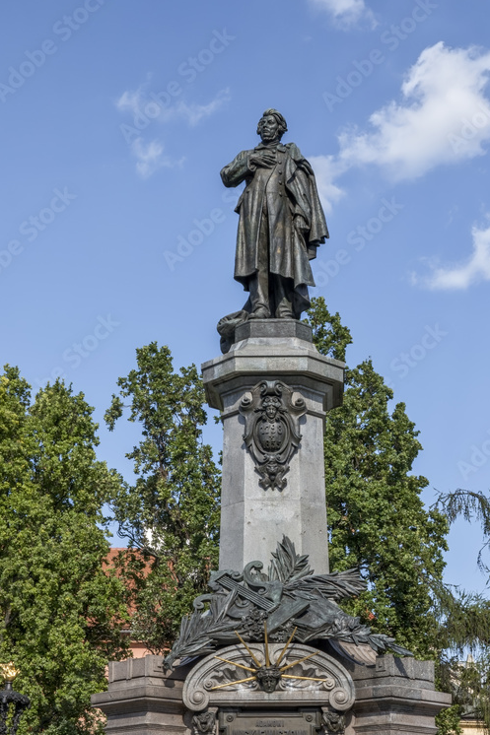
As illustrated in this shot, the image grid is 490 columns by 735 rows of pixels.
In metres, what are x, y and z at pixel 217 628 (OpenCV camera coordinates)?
(-0.31, 2.96, 13.23)

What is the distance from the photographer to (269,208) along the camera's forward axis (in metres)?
16.4

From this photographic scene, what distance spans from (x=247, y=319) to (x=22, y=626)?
16.2 metres

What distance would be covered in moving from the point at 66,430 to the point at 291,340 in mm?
18405

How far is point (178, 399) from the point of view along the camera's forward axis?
36486 millimetres

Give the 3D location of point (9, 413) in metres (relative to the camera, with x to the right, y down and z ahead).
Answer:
(-6.29, 1.23, 31.45)

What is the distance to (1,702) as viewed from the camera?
59.2ft

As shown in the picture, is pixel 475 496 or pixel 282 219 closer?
pixel 282 219

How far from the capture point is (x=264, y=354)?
50.4 ft

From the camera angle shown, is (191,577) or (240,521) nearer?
(240,521)

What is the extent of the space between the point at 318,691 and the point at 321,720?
324mm

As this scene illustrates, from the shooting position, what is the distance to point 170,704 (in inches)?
509

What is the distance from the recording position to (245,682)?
42.7 feet

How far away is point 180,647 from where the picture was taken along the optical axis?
13.0 meters

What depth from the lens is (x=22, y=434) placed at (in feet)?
104

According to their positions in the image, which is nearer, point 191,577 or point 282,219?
point 282,219

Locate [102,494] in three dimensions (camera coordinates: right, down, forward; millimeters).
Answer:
(-4145, 3674, 33985)

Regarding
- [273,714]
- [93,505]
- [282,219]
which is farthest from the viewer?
[93,505]

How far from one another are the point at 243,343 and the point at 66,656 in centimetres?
1515

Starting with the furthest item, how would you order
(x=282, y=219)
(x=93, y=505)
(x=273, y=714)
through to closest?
(x=93, y=505) → (x=282, y=219) → (x=273, y=714)

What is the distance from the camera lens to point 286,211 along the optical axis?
1644 cm

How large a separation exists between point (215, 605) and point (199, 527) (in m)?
19.1

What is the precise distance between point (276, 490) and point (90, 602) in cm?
1692
